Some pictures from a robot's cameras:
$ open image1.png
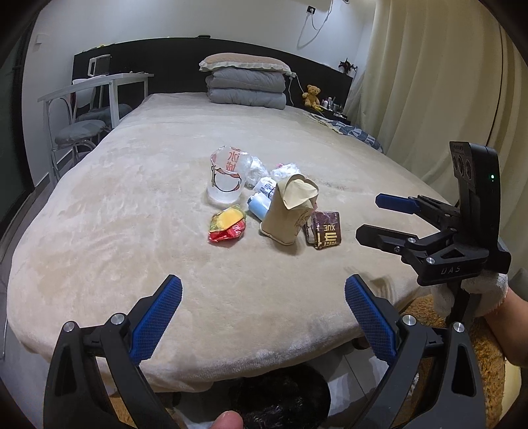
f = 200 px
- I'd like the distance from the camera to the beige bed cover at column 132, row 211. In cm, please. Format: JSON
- {"answer_cm": 26.3}
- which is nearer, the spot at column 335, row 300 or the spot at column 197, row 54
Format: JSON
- {"answer": "spot at column 335, row 300"}
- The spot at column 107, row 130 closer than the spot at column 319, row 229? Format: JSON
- {"answer": false}
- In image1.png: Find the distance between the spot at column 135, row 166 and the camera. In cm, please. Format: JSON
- {"answer_cm": 33.8}
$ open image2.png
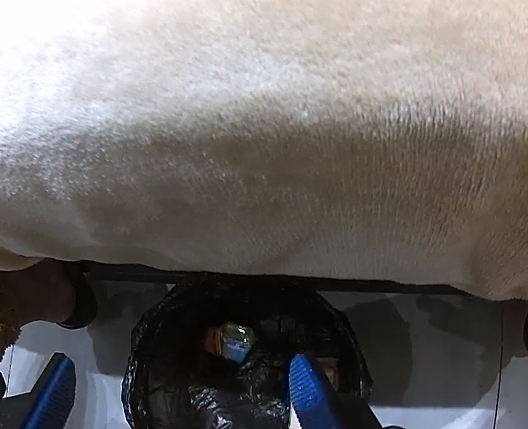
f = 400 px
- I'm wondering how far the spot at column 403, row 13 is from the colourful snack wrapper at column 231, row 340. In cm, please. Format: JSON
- {"answer_cm": 45.3}
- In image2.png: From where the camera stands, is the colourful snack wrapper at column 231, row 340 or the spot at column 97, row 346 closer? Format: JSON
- {"answer": "colourful snack wrapper at column 231, row 340"}
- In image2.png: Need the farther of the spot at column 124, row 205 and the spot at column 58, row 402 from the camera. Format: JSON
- {"answer": "spot at column 124, row 205"}
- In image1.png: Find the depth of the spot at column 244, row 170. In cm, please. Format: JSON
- {"answer_cm": 31.3}
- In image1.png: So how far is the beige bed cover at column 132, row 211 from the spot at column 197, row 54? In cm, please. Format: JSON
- {"answer_cm": 185.1}
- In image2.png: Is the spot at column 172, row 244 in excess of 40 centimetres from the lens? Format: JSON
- {"answer": false}
